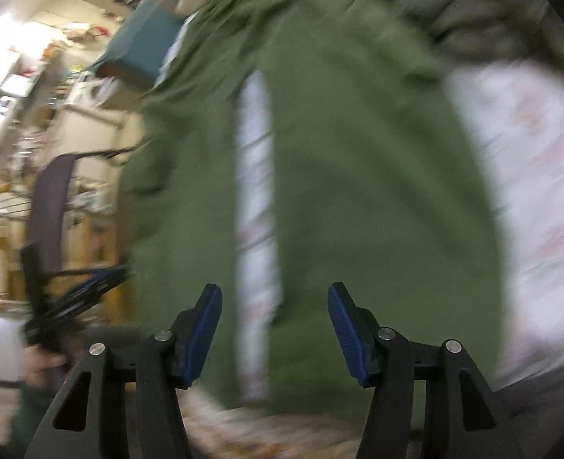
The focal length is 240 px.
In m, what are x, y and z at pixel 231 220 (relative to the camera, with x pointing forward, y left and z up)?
(0.270, 0.057, 0.010)

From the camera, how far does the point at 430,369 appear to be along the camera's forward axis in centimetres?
6.2

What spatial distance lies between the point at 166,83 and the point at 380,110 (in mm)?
426

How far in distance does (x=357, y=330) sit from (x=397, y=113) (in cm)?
19.5

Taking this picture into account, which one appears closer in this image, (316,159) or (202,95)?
(316,159)

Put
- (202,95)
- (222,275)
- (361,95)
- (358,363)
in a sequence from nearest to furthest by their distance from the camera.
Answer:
1. (358,363)
2. (361,95)
3. (222,275)
4. (202,95)

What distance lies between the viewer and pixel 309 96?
23.8cm

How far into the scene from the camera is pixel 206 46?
365mm

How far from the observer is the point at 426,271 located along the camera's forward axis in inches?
6.42

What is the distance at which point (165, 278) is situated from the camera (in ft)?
1.029

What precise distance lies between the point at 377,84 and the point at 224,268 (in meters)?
0.260

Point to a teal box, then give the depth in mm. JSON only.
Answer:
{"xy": [137, 47], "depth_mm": 406}

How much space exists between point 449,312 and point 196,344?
0.597 feet

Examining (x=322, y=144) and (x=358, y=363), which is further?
(x=322, y=144)

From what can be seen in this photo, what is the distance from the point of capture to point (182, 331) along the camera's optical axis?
77 millimetres

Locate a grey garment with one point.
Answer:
(475,28)

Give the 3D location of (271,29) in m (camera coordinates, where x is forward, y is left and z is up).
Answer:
(0.286, 0.015, 0.322)

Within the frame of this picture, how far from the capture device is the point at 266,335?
221mm

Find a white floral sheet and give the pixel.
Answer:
[537, 187]

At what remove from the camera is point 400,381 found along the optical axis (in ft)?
0.176
